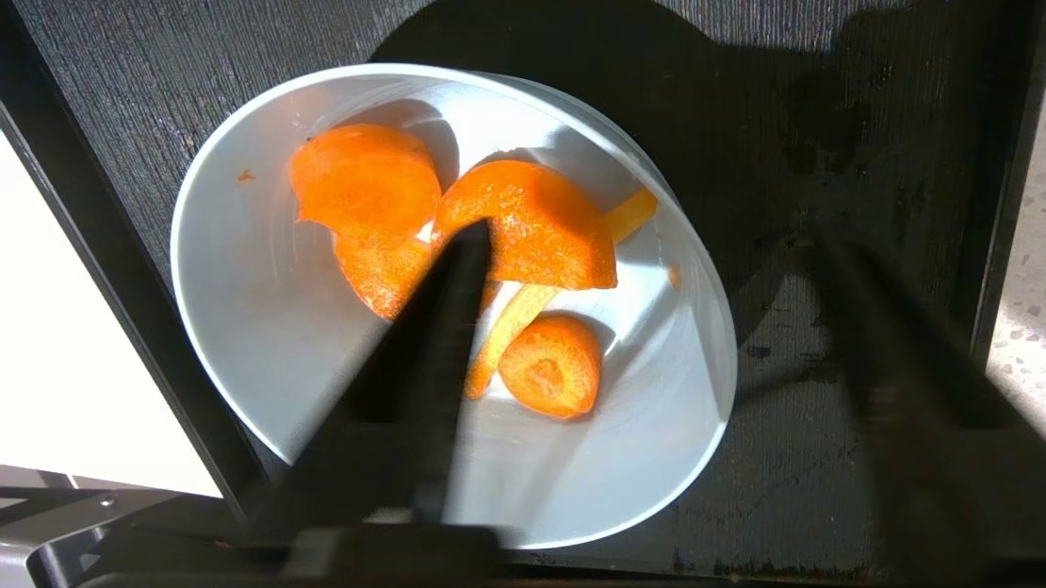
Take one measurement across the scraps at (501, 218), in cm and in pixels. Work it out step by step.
Physical size ≈ 4.2 cm
Endpoints: (439, 210), (612, 234)
Size in the image = sqrt((612 - 439)^2 + (234 - 210)^2) = 175 px
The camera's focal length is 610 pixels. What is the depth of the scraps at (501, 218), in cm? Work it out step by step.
Distance from the camera = focal length * physical size / size in the image = 610 * 4.2 / 175 = 14.6 cm
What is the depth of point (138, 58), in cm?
15.8
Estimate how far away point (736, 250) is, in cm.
15.9
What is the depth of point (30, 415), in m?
0.235
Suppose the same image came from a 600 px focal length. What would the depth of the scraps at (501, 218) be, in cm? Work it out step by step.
Distance from the camera = focal length * physical size / size in the image = 600 * 4.2 / 175 = 14.4 cm
